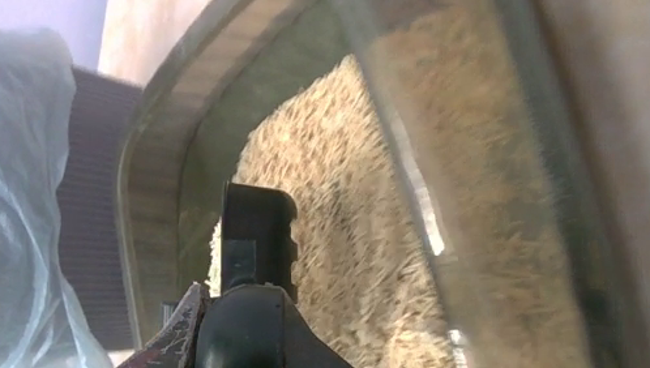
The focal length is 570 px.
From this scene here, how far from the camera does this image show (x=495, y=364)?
0.141 metres

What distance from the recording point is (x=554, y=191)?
0.530 ft

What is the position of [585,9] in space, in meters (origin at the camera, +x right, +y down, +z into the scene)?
(0.100, -0.067, 0.234)

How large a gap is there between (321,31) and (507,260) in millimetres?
174

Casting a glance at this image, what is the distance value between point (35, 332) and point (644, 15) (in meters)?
0.336

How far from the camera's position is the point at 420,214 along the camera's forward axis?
0.499ft

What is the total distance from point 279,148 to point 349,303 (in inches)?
4.28

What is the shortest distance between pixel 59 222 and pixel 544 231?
0.264 m

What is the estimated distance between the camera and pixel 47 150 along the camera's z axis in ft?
1.015

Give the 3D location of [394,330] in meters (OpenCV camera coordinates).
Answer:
(0.031, 0.067, 0.259)

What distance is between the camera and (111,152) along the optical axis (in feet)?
1.119

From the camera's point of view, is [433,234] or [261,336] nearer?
[261,336]

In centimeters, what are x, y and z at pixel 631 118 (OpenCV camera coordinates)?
(10.8, -2.3, 21.4)

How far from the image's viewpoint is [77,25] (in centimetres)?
82.6

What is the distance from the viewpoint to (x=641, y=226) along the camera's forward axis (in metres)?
0.206

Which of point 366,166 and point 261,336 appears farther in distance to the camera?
point 366,166

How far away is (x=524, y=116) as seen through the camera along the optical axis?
0.170m

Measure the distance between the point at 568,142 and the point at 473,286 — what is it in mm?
49

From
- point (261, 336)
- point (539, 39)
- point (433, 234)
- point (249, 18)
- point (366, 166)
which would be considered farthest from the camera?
point (366, 166)

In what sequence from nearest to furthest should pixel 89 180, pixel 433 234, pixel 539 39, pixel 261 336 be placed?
1. pixel 261 336
2. pixel 433 234
3. pixel 539 39
4. pixel 89 180

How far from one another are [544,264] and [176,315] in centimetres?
9.6

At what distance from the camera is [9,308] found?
30.5 centimetres
